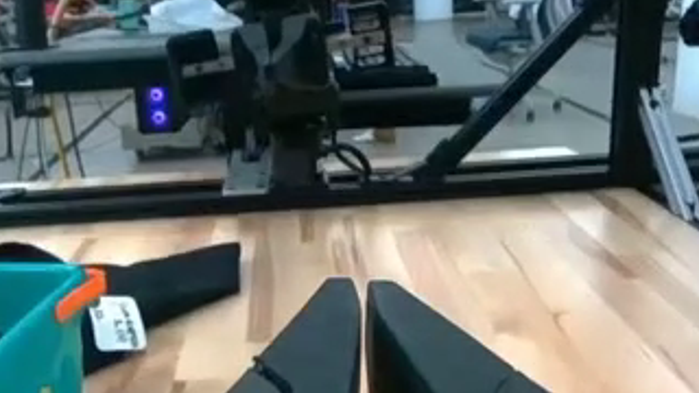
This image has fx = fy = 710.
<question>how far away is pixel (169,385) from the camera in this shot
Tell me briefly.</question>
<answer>Seen from the camera, pixel (169,385) lies at a depth of 45.8 centimetres.</answer>
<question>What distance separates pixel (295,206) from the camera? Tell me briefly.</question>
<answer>Seen from the camera, pixel (295,206) lies at a depth of 79.3 centimetres.</answer>
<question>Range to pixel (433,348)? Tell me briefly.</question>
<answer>The z-distance from the camera to pixel (433,348) is 8.2 centimetres.</answer>
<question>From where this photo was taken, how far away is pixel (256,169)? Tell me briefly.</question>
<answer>Along the camera's viewing axis, pixel (256,169) is 85.1 centimetres out.</answer>
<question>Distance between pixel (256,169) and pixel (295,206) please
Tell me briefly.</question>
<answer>The distance from pixel (256,169) to pixel (295,206) is 8.9 centimetres.</answer>
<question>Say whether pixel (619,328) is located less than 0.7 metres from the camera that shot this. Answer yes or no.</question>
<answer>Yes</answer>
